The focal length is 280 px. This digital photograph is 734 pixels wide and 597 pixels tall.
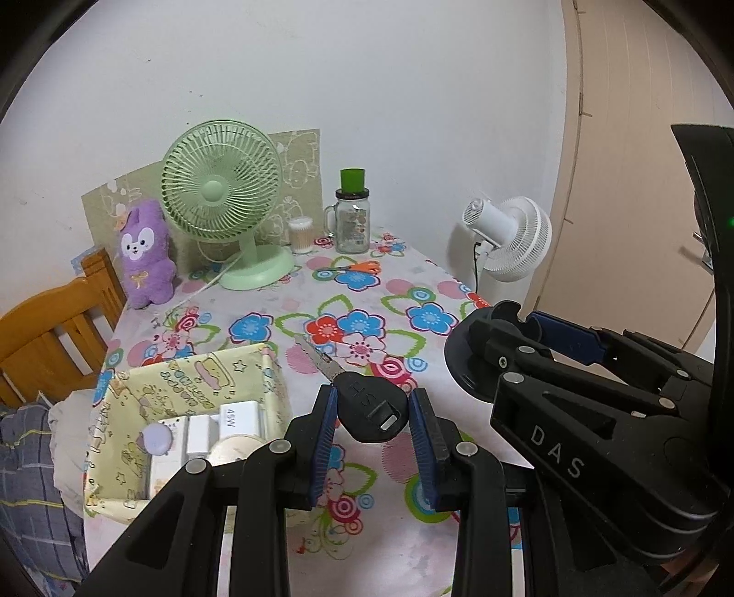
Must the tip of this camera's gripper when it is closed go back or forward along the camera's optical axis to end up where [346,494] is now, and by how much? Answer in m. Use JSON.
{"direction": "forward", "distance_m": 0.104}

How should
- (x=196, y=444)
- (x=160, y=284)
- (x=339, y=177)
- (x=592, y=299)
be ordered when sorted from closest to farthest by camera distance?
(x=196, y=444), (x=160, y=284), (x=339, y=177), (x=592, y=299)

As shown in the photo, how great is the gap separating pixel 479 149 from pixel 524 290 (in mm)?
869

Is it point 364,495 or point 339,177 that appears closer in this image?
point 364,495

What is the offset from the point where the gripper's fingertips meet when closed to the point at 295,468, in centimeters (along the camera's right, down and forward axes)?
(-2.1, 0.7, -6.1)

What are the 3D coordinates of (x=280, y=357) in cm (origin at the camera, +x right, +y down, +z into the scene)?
(-12.4, 5.0, 37.6)

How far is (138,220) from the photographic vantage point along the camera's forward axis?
421mm

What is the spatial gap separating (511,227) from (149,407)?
3.030 feet

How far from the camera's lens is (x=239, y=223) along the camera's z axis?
0.407m

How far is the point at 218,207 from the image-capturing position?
36.6 centimetres

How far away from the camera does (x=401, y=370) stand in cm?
35.7

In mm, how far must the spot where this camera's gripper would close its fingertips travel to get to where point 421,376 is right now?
233

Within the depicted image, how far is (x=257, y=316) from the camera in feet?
1.474

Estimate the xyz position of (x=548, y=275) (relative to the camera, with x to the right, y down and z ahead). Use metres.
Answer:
(0.877, -0.224, 1.174)

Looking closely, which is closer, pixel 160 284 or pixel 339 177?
pixel 160 284

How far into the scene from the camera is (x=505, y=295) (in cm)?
130.9

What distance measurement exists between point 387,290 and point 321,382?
228 mm

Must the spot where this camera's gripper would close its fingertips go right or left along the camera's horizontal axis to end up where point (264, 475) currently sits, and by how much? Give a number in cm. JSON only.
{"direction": "left", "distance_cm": 2.7}

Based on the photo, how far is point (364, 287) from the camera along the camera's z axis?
0.511m

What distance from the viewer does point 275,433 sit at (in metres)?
0.186

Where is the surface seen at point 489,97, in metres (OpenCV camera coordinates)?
(0.388, -0.724, 0.636)

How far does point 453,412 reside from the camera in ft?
1.007

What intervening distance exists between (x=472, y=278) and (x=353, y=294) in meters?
0.763

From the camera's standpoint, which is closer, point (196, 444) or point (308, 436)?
point (308, 436)

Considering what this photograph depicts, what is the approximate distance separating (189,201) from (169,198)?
0.044 meters

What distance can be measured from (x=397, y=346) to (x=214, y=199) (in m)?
0.355

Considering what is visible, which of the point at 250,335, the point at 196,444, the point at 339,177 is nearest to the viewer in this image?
the point at 196,444
